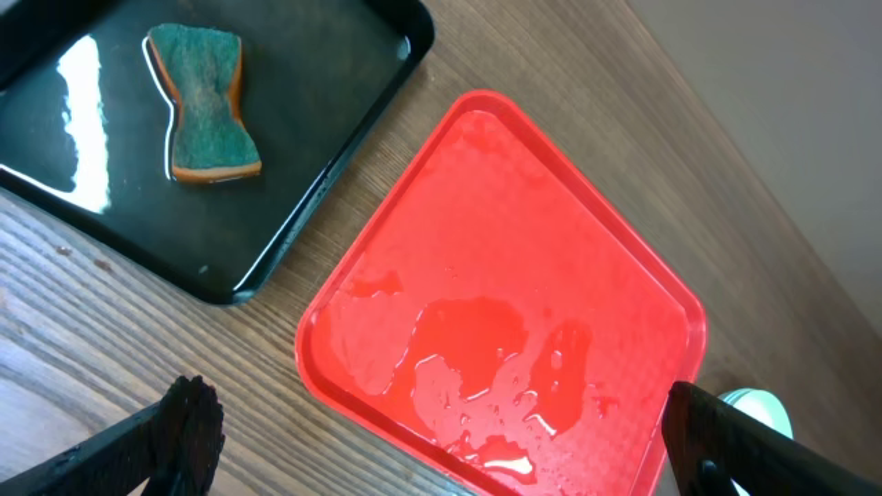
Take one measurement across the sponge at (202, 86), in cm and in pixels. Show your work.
Actual size: about 9.4 cm
Edge pixels: (192, 27), (218, 180)
Size in pixels = sqrt((218 - 192)^2 + (180 - 27)^2) = 155 px
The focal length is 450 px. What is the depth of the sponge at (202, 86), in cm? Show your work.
Distance = focal length * actual size / size in pixels = 450 * 9.4 / 155 = 27.3 cm
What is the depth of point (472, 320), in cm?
39.0
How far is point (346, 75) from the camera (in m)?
0.350
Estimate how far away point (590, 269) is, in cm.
45.6
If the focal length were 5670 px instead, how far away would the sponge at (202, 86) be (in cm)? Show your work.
Distance = focal length * actual size / size in pixels = 5670 * 9.4 / 155 = 343.9 cm
